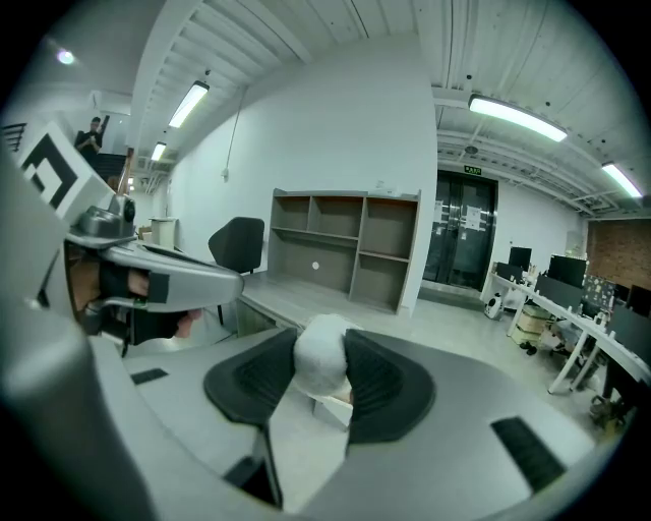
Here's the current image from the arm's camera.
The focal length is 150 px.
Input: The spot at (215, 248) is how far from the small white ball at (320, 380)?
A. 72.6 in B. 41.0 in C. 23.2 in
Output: B. 41.0 in
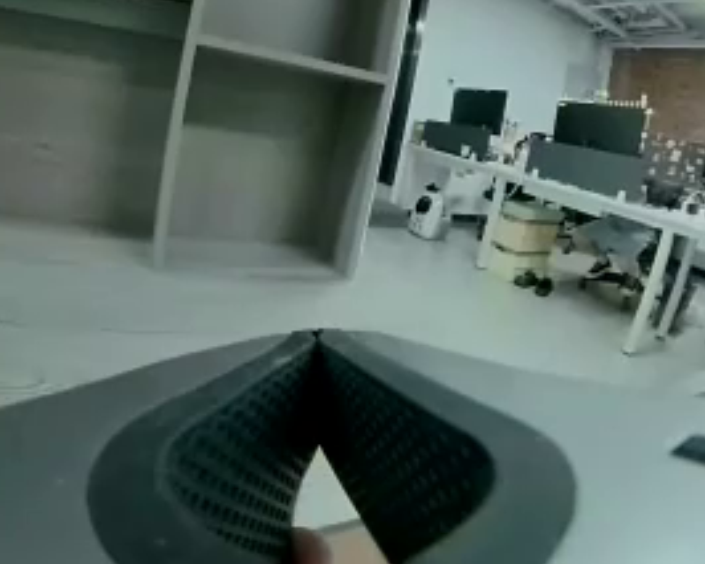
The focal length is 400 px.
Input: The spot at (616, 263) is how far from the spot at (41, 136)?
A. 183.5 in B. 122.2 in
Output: B. 122.2 in
